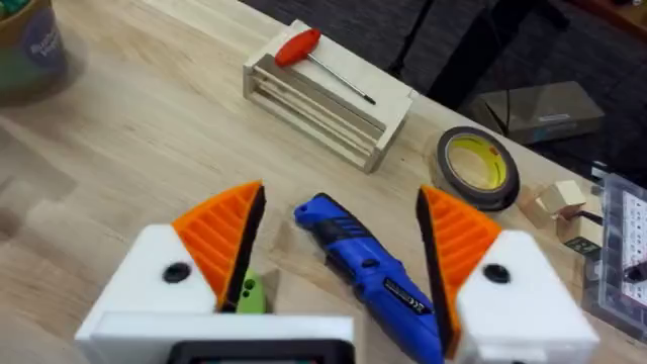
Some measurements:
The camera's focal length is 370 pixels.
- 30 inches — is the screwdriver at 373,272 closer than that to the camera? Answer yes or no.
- yes
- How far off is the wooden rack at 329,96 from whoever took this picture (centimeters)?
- The depth is 42.6 centimeters.
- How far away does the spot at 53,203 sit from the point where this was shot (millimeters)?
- Maybe 349 millimeters.
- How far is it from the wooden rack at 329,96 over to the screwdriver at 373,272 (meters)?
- About 0.203 meters apart.
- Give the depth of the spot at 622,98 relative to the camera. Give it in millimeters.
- The camera is 2108 millimeters from the spot at 622,98.
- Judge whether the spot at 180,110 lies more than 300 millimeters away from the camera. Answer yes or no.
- yes
